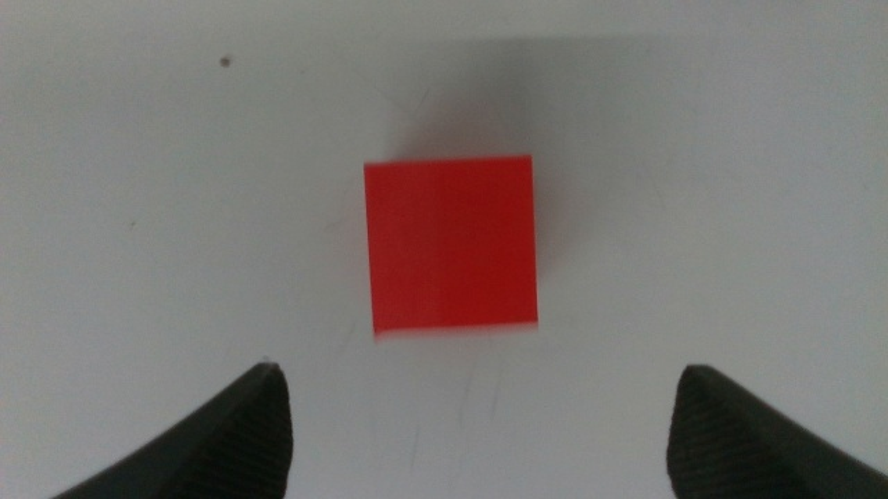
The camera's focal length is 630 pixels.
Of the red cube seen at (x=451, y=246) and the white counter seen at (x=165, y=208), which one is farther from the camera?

white counter

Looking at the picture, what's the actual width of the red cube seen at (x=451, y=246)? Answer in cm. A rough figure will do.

5

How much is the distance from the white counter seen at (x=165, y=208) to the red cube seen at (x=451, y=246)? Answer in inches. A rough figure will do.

5

